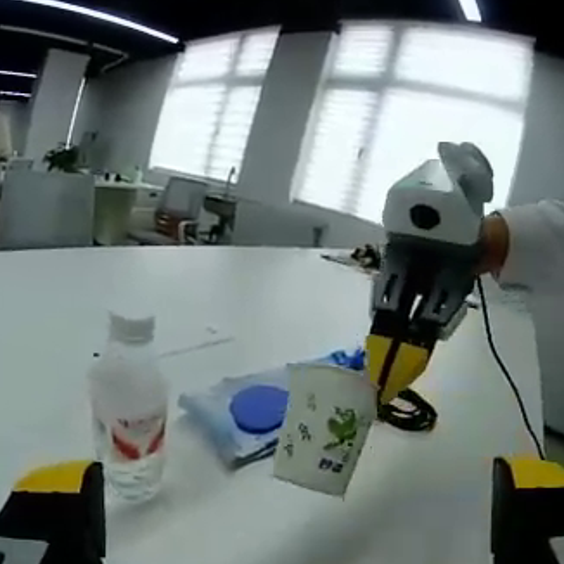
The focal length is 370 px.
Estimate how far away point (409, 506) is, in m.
0.342
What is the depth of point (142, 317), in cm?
22.4
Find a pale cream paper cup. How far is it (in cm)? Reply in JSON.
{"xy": [331, 398], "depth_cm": 22.8}
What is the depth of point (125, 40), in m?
3.858
